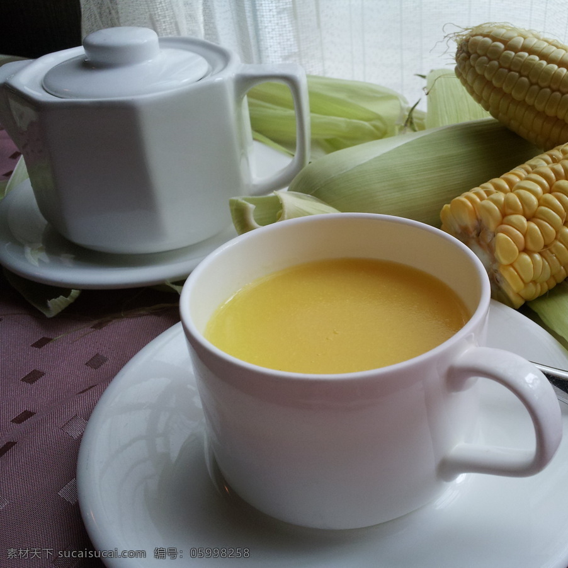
<question>Length of the teapot lid near (x=124, y=65) (m)?</question>
<answer>0.063 m</answer>
<question>For my lab report, what is the width of the white cup near (x=365, y=409) (m)?</question>
<answer>0.089 m</answer>
<question>Work out how far the second corn cob near (x=543, y=218) is from the camera's viewpoint. Report lengths in m.</question>
<answer>0.376 m</answer>
<question>Say which is more distant from the camera: the teapot lid near (x=124, y=65) or the yellow soup near (x=336, y=317).</question>
<answer>the teapot lid</answer>
<question>What distance is the white cup near (x=365, y=409) from the camera at (m)?</question>
<answer>0.266 m</answer>
